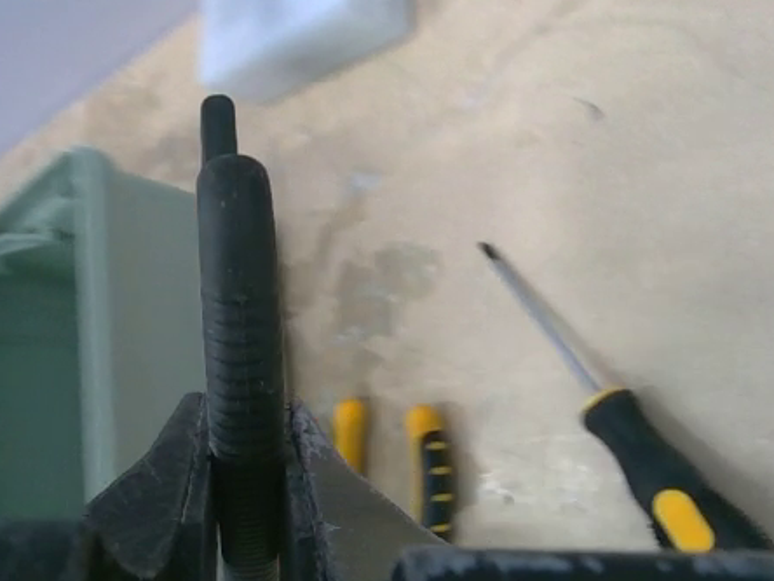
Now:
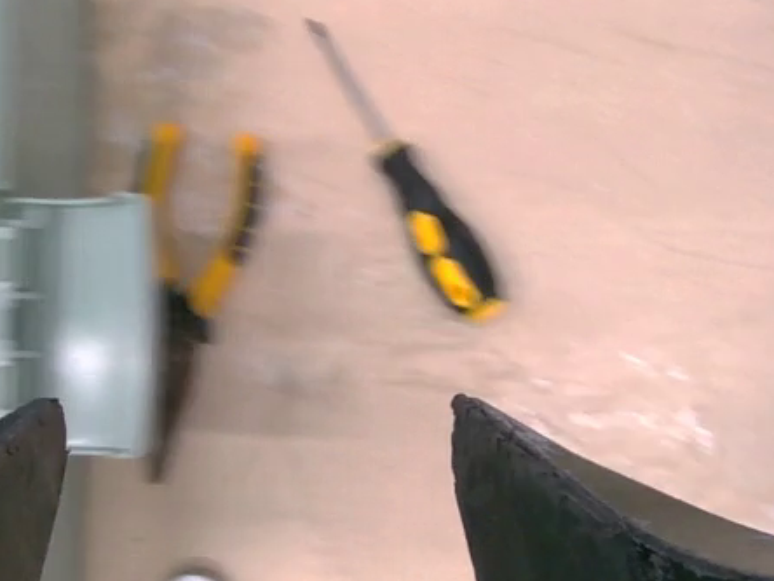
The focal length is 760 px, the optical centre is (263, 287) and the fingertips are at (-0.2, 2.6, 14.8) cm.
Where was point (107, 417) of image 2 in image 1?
out of view
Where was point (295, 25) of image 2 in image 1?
[465, 252]
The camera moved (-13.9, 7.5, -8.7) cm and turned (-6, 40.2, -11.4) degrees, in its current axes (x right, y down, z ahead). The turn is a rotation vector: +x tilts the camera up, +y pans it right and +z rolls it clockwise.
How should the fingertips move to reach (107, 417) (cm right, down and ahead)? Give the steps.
Match in image 1: out of view, so can't triangulate
Depth by eye ≈ 25.5 cm
Right of the camera = (x - centre x) · depth / focal length = (107 - 263) · 25.5 / 760 = -5.2 cm
Down from the camera = (y - centre y) · depth / focal length = (417 - 287) · 25.5 / 760 = 4.4 cm
From the fingertips = (right, down, depth) - fingertips = (-5.2, 4.4, 25.5) - (-0.2, 2.6, 14.8) = (-5.0, 1.8, 10.7) cm
If I closed now, would that point be between the fingertips? no
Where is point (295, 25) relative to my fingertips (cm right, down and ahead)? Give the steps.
Match in image 1: (465, 252)
Lens distortion: small
With the camera's turn undone = (465, 252) rotated by (6, -40.2, 11.4) degrees = (-81, 150)
Shift in x = -81 - 295 = -376 px
Pixels from centre = -81 - 263 = -344 px
Depth = (focal length · move right - pixels from centre · move ahead) / shift = (760 · (-13.9) - (-344) · (-8.7)) / (-376) = (-10564 - 2992.8) / (-376) = -13556.8 / (-376) = 36.1 cm
Right of the camera = (x - centre x) · depth / focal length = (295 - 263) · 36.1 / 760 = 1.5 cm
Down from the camera = (y - centre y) · depth / focal length = (25 - 287) · 36.1 / 760 = -12.4 cm
From the fingertips = (right, down, depth) - fingertips = (1.5, -12.4, 36.1) - (-0.2, 2.6, 14.8) = (1.7, -15.0, 21.3) cm
If I closed now, would that point be between the fingertips? no
